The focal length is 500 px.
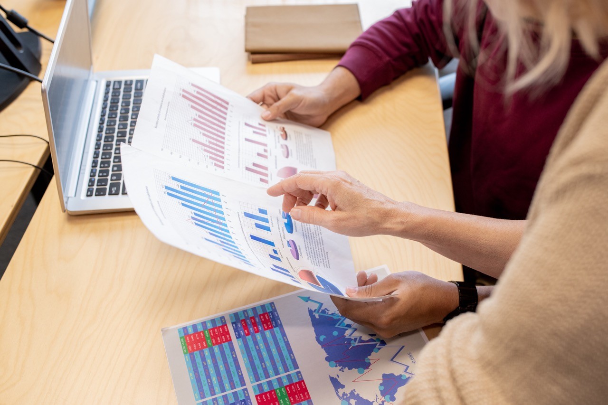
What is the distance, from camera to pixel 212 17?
125 centimetres

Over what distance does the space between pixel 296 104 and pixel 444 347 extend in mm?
603

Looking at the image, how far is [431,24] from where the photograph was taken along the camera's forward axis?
107 cm

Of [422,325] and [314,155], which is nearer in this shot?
[422,325]

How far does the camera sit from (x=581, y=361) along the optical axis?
400mm

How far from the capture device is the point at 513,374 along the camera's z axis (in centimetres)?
42

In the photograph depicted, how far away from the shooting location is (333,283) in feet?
2.29

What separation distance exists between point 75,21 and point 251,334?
68cm

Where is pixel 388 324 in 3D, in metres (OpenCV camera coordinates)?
(0.11, 0.16, 0.67)

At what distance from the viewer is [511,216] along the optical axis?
968 mm

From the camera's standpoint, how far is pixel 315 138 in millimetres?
966

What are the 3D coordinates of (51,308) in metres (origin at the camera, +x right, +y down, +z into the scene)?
(-0.35, 0.15, 0.70)

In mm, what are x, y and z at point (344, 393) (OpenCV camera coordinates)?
(51, 242, 636)

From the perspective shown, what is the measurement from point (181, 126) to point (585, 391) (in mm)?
659

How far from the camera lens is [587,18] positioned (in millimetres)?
381

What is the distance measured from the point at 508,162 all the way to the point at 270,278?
1.69ft

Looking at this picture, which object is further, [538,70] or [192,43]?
[192,43]

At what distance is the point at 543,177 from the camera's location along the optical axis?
39 centimetres

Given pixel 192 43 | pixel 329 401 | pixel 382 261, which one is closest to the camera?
pixel 329 401

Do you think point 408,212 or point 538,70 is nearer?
point 538,70

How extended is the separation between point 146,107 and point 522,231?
1.98 ft

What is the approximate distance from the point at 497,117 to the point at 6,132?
36.4 inches

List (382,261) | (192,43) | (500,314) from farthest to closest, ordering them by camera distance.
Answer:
(192,43)
(382,261)
(500,314)
